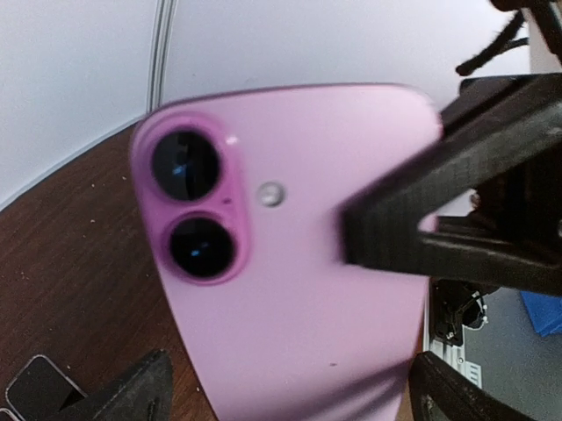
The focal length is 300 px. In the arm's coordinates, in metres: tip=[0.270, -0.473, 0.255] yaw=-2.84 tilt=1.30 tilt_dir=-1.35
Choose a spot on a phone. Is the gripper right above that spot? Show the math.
Phone: pixel (295, 333)
Spot straight below the gripper: (291, 372)
Offset right in the picture: about -0.006 m
Offset up in the picture: about 0.002 m
Picture right, in the arm's axes = (cos(yaw), sin(yaw)) = (cos(-2.84), sin(-2.84)) = (-0.955, -0.297)
Picture up, in the arm's axes = (-sin(yaw), cos(yaw)) = (0.297, -0.955)
Move = offset right * picture right + offset up * picture up = -0.006 * (-0.955, -0.297) + 0.002 * (0.297, -0.955) = (0.006, 0.000) m
New position = tip + move = (0.270, -0.473) + (0.006, 0.000) = (0.276, -0.473) m
Distance to move = sqrt(0.006^2 + 0.000^2) = 0.006 m
Lined up (within 0.02 m)? 0.006 < 0.02, so yes
